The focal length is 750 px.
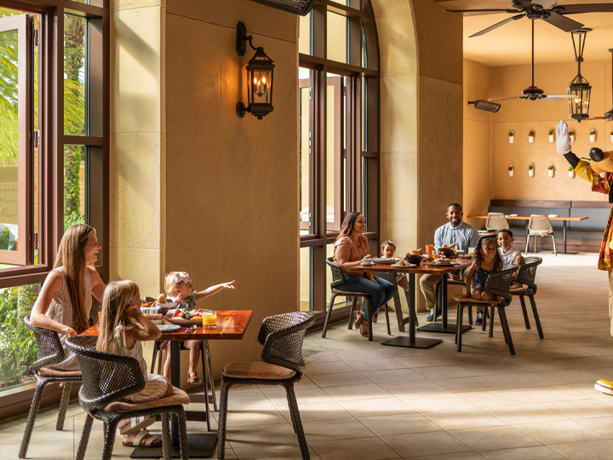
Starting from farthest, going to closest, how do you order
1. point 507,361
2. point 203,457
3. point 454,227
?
point 454,227
point 507,361
point 203,457

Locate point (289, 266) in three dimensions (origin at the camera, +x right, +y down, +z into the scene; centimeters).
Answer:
(-13, 29, 607)

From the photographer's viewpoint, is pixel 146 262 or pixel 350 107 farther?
pixel 350 107

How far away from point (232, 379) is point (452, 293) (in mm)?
5739

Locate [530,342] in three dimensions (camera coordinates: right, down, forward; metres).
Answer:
(1.99, 1.00, 6.62)

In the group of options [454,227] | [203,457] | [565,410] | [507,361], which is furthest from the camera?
[454,227]

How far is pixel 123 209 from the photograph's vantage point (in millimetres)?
4938

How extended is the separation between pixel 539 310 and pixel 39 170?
19.1 ft

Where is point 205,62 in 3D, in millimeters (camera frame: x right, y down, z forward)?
(-679, -1128, 5100)

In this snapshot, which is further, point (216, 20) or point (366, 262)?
point (366, 262)

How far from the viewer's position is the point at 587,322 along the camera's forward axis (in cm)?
763

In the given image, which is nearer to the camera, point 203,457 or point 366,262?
point 203,457

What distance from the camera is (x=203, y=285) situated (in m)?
5.18

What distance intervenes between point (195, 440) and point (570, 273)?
921 centimetres

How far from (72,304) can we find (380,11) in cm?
539

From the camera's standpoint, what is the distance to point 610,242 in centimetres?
500

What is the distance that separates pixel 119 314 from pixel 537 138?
47.9 ft

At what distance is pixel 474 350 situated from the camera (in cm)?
632

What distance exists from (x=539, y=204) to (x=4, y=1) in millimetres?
13707

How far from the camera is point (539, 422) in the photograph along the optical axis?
435cm

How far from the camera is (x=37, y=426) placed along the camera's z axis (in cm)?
433

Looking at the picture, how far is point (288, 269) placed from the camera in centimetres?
606

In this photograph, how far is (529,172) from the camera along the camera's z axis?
654 inches
